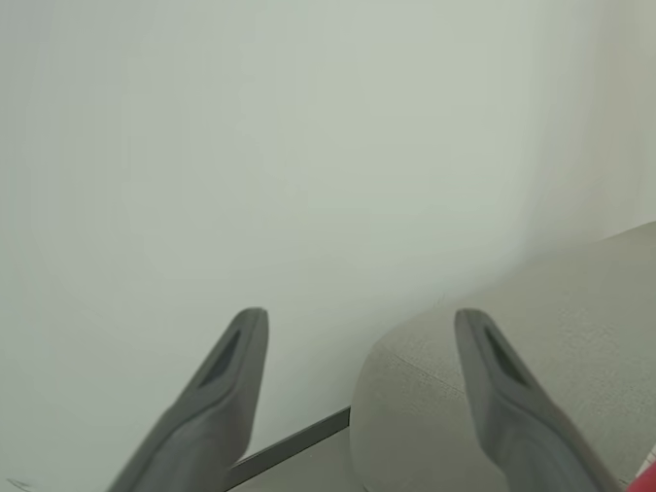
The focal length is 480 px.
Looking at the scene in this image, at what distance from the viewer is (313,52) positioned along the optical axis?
759mm

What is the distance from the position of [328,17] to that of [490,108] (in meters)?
0.43

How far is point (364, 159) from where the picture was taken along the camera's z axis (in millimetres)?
860

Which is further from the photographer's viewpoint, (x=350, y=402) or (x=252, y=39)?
(x=350, y=402)

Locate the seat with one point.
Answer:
(527, 355)

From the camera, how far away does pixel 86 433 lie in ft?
2.24

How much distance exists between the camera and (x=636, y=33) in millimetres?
1264

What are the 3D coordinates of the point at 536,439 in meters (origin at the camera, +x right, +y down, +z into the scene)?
(0.030, 0.028, 0.064)

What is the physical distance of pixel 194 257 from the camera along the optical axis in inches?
28.69

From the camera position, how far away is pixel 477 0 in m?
0.91

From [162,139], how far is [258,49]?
19.0cm

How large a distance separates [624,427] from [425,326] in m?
0.29

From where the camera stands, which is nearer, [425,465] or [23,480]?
[425,465]

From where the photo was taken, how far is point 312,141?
2.607ft

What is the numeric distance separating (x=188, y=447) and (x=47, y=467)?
2.470ft

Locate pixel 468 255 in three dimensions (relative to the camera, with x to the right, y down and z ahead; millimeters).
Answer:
(329, 21, 1080)

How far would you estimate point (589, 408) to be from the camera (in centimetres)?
45.1

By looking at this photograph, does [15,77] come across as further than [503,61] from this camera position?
No
